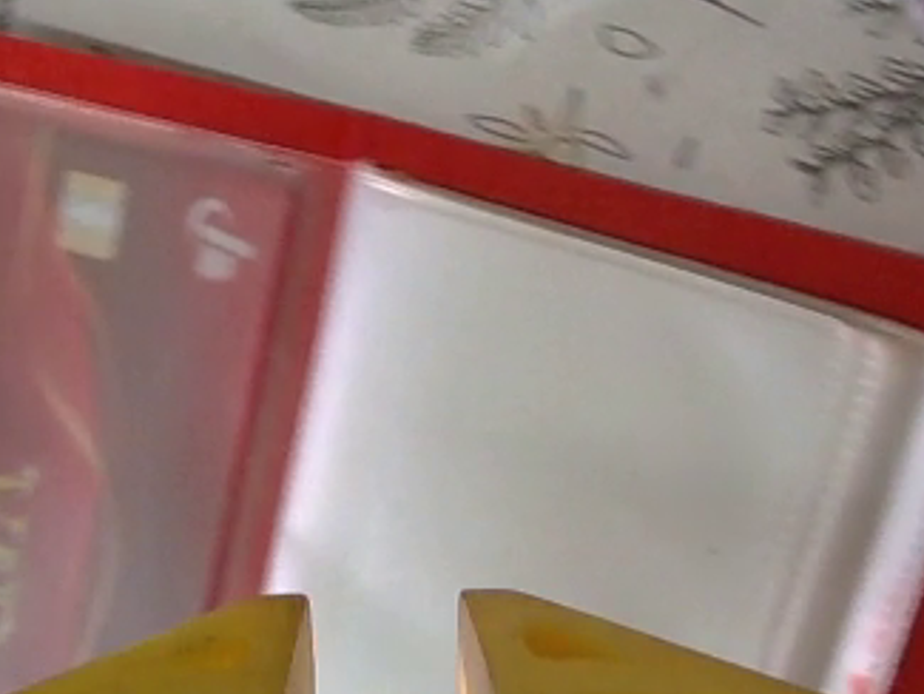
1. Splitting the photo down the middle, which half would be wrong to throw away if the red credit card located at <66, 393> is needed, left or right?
left
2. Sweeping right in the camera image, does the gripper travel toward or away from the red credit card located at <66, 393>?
away from
